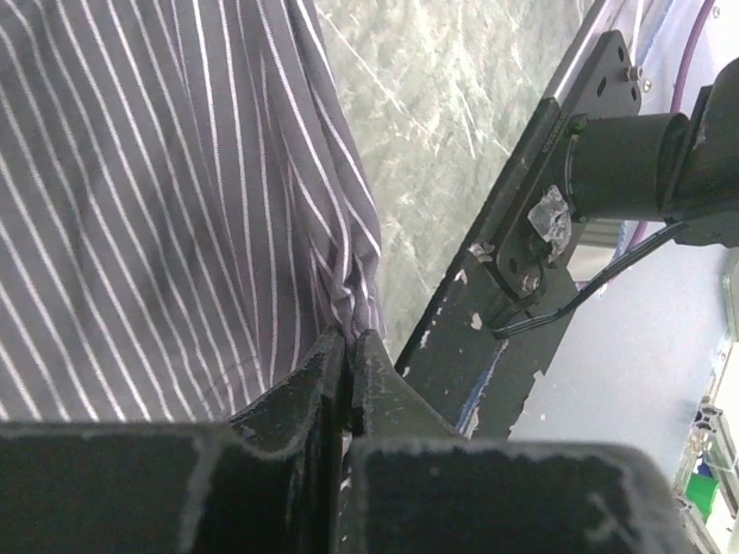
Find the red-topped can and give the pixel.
I don't see a red-topped can.
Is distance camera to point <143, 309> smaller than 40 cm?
Yes
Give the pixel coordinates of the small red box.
I can't spot any small red box.
